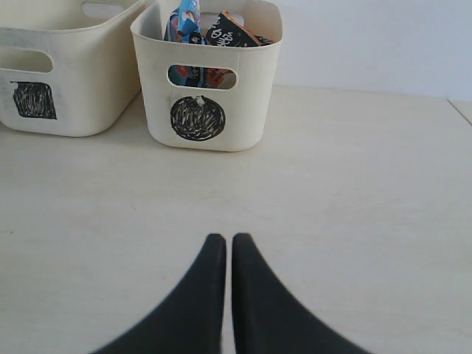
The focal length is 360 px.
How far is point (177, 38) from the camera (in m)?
0.42
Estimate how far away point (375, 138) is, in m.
0.53
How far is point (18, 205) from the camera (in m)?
0.38
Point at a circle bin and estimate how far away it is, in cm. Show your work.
Location: (237, 108)
Edges: (140, 75), (273, 75)
Span in pixels = 273 - 140 = 133 px
Physical span ≈ 15.6 cm
Distance from the camera = focal length · physical span / span in pixels = 360 · 15.6 / 133 = 42.2 cm
